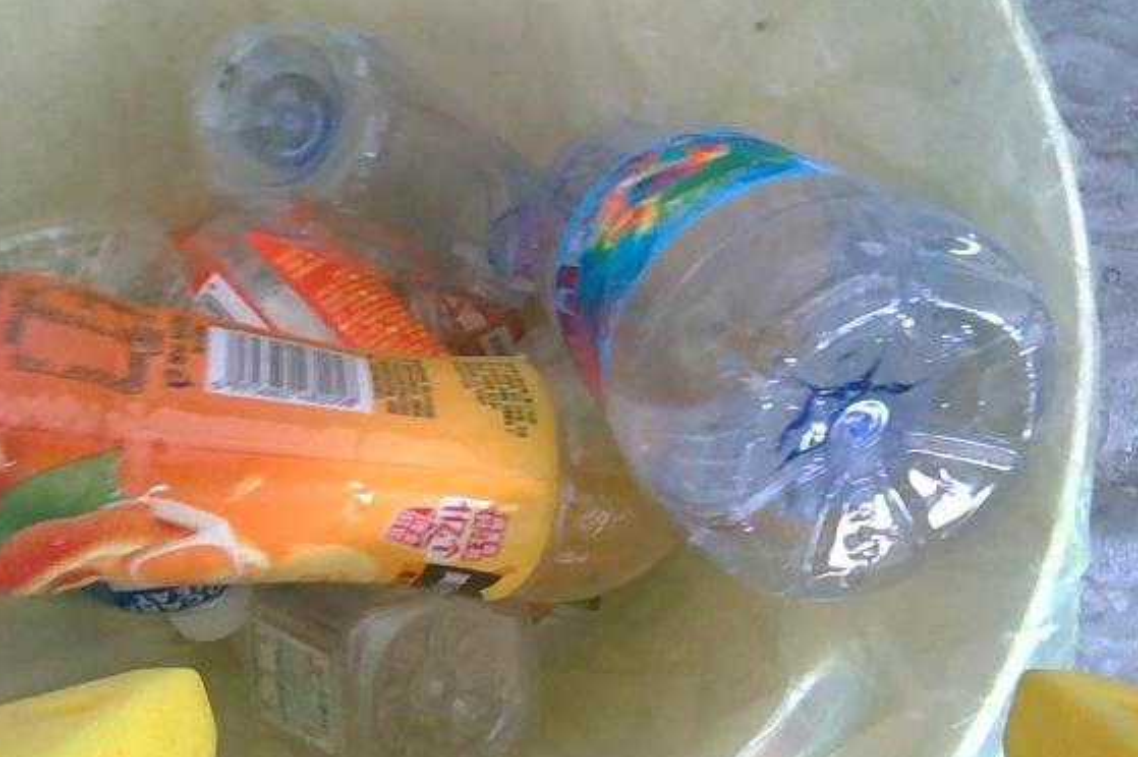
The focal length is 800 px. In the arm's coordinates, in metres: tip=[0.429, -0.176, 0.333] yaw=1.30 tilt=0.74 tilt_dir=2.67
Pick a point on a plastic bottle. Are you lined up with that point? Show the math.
Plastic bottle: pixel (837, 351)
Where the gripper would land, going straight down: (491, 658)
Offset right in the image ~ 0.039 m
Offset up in the image ~ 0.052 m
Image right, in the arm's axes = (cos(yaw), sin(yaw)) = (cos(1.30), sin(1.30)) = (0.267, 0.964)
Image up, in the arm's axes = (-sin(yaw), cos(yaw)) = (-0.964, 0.267)
Move = offset right * image right + offset up * image up = 0.039 * (0.267, 0.964) + 0.052 * (-0.964, 0.267) = (-0.040, 0.051) m
Target = tip + move = (0.429, -0.176) + (-0.040, 0.051) = (0.389, -0.125) m
Distance to move = sqrt((-0.040)**2 + 0.051**2) = 0.065 m
Lined up (within 0.02 m)? 0.065 >= 0.02, so no
